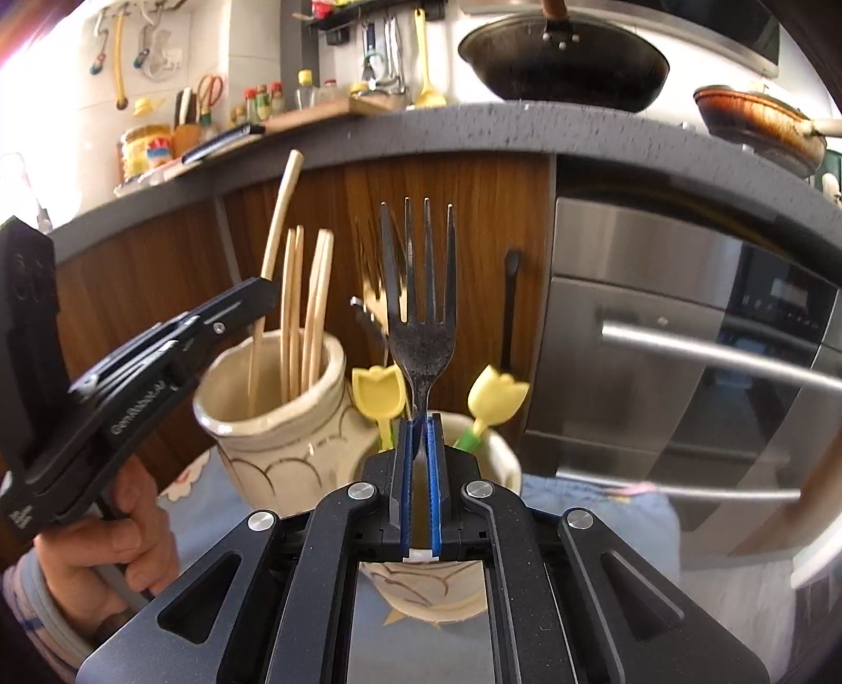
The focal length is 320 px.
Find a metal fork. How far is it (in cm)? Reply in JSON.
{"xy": [422, 345], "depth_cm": 12.0}
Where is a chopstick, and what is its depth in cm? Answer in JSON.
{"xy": [252, 369], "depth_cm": 16.0}
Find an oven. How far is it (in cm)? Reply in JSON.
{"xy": [688, 369], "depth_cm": 26.5}
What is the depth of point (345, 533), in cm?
6.2
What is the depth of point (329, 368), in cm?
14.2
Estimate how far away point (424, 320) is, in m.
0.122
